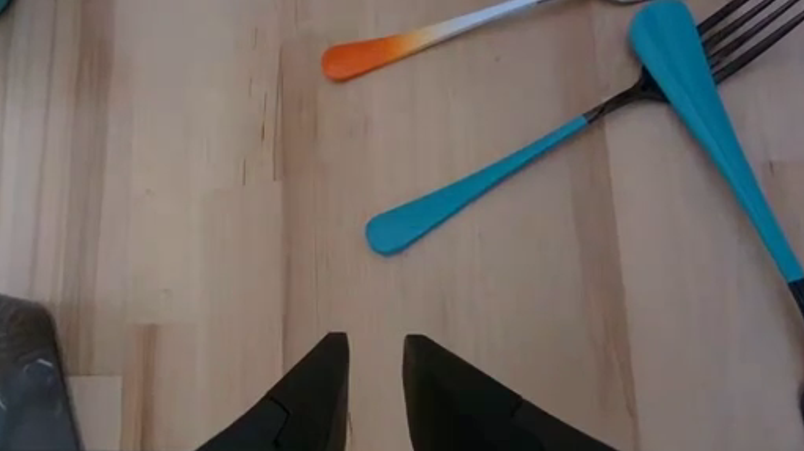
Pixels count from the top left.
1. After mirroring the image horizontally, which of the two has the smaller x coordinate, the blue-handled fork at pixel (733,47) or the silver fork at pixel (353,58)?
The blue-handled fork
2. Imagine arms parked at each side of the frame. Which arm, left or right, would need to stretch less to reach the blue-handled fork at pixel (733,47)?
Right
